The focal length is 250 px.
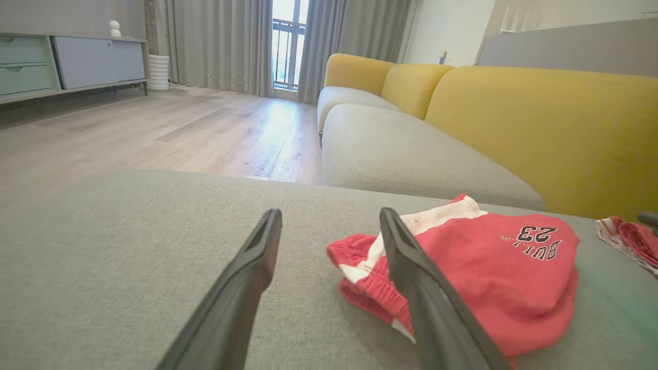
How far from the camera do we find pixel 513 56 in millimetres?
1335

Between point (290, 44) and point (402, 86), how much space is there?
208.0 centimetres

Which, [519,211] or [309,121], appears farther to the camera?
[309,121]

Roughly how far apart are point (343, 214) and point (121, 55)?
104.66 inches

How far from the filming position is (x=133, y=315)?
0.557 feet

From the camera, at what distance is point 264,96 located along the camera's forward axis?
3.450 metres

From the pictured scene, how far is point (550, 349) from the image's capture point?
0.619ft

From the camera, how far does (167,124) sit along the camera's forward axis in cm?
174.7

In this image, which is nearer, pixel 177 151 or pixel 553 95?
pixel 553 95

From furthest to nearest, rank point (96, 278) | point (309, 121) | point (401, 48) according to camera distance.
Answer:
1. point (401, 48)
2. point (309, 121)
3. point (96, 278)

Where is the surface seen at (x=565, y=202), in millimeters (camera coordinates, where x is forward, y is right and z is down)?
(653, 639, 18)

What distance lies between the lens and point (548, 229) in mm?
279

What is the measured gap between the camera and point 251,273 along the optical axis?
75 millimetres

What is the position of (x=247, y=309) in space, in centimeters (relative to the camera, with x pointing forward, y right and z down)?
(6.9, -2.3, 3.1)

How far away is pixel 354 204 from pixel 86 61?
7.788ft

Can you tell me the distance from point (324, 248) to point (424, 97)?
5.459 ft

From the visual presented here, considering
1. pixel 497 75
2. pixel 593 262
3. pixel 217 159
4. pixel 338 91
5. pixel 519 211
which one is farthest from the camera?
pixel 338 91

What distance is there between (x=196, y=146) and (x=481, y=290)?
1.594 m

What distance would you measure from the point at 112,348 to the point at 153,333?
0.075ft

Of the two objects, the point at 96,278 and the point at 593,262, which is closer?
the point at 96,278

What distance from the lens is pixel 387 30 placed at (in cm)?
319.2

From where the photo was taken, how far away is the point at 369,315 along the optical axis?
0.196 meters

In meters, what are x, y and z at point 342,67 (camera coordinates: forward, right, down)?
(2.593, 0.146, -1.336)
